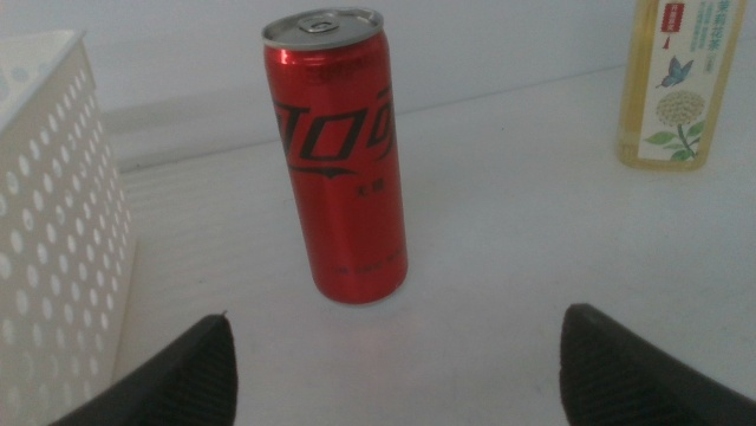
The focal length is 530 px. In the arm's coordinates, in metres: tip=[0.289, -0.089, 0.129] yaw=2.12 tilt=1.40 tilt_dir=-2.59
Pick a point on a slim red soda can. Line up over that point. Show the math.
Slim red soda can: pixel (340, 154)
Where the gripper would land: below the picture
Error right in the picture ≈ -0.020 m
Error up in the picture ≈ 0.126 m
Picture right, in the arm's axes = (cos(yaw), sin(yaw)) = (cos(2.12), sin(2.12)) = (-0.522, 0.853)
Picture up, in the arm's axes = (-sin(yaw), cos(yaw)) = (-0.853, -0.522)
Move = error right * picture right + error up * picture up = -0.020 * (-0.522, 0.853) + 0.126 * (-0.853, -0.522) = (-0.097, -0.083) m
Target = tip + move = (0.289, -0.089) + (-0.097, -0.083) = (0.192, -0.172) m
Length of the move = sqrt((-0.097)^2 + (-0.083)^2) = 0.128 m
Already lined up (within 0.02 m)? 0.128 >= 0.02, so no
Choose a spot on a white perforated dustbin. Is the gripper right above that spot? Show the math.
White perforated dustbin: pixel (53, 237)
Where the gripper would land: below the picture
Error right in the picture ≈ -0.145 m
Error up in the picture ≈ 0.108 m
Picture right, in the arm's axes = (cos(yaw), sin(yaw)) = (cos(2.12), sin(2.12)) = (-0.522, 0.853)
Picture up, in the arm's axes = (-sin(yaw), cos(yaw)) = (-0.853, -0.522)
Move = error right * picture right + error up * picture up = -0.145 * (-0.522, 0.853) + 0.108 * (-0.853, -0.522) = (-0.016, -0.180) m
Target = tip + move = (0.289, -0.089) + (-0.016, -0.180) = (0.273, -0.269) m
Length of the move = sqrt((-0.016)^2 + (-0.180)^2) = 0.181 m
Lined up (within 0.02 m)? 0.181 >= 0.02, so no
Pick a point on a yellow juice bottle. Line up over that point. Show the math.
Yellow juice bottle: pixel (683, 82)
Where the gripper would land: below the picture
Error right in the picture ≈ 0.194 m
Error up in the picture ≈ 0.250 m
Picture right, in the arm's axes = (cos(yaw), sin(yaw)) = (cos(2.12), sin(2.12)) = (-0.522, 0.853)
Picture up, in the arm's axes = (-sin(yaw), cos(yaw)) = (-0.853, -0.522)
Move = error right * picture right + error up * picture up = 0.194 * (-0.522, 0.853) + 0.250 * (-0.853, -0.522) = (-0.315, 0.035) m
Target = tip + move = (0.289, -0.089) + (-0.315, 0.035) = (-0.026, -0.054) m
Length of the move = sqrt((-0.315)^2 + 0.035^2) = 0.317 m
Already lined up (within 0.02 m)? 0.317 >= 0.02, so no
